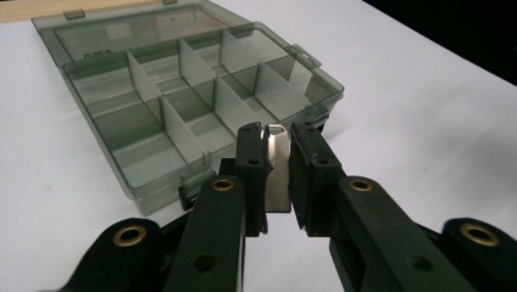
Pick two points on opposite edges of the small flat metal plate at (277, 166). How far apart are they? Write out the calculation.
Actual span ≈ 3.2 cm
Edges: (276, 124), (278, 212)
Span in the image = √((278 - 276)² + (212 - 124)²) = 88 px
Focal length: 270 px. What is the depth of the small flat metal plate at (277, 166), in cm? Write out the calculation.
Depth = focal length · actual span / span in the image = 270 · 3.2 / 88 = 9.8 cm
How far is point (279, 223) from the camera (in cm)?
19.2
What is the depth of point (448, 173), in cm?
25.5
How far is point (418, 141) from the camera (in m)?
0.276
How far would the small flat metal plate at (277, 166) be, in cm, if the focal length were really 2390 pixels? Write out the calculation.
Depth = focal length · actual span / span in the image = 2390 · 3.2 / 88 = 86.9 cm
